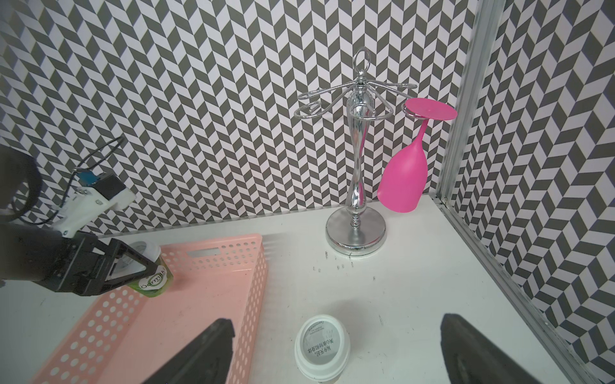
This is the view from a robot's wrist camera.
Input: The gripper needs to line up with the chrome stand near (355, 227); what side-to-side move does that take? Measure in mm. No need to be exact. Format: JSON Use signs: + is right.
Output: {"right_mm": 73}
Input: would 820mm of forward travel leave the gripper short of the chrome stand
Format: JSON
Output: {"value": false}
